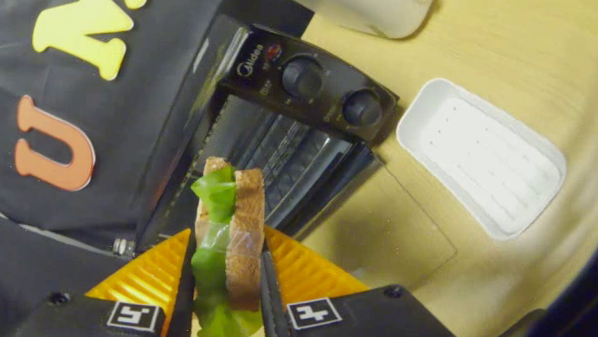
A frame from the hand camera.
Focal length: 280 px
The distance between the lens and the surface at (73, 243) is 81.0 centimetres.
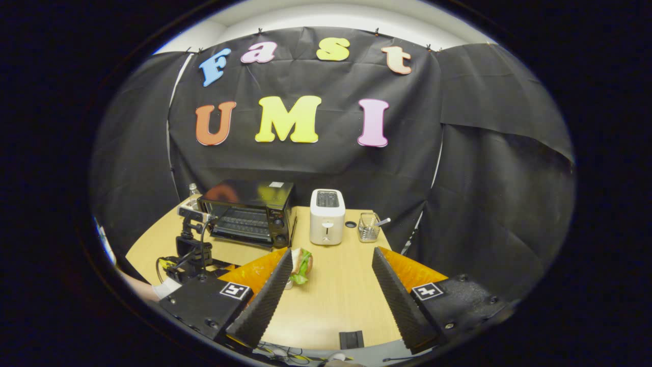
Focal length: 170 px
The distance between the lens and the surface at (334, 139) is 80.1 centimetres.
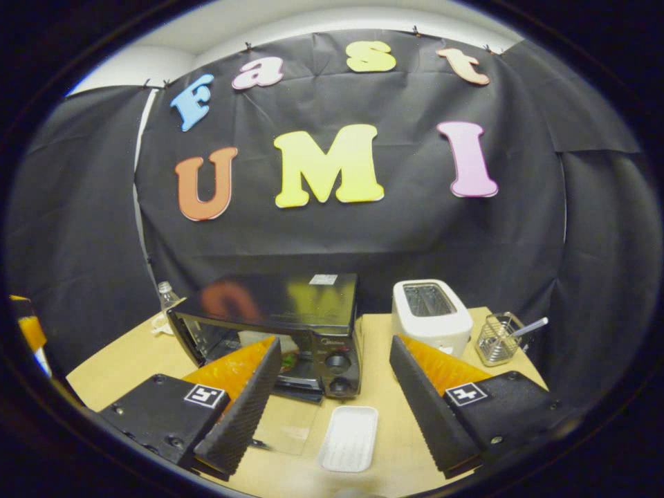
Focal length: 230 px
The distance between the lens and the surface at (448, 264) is 61.3 centimetres.
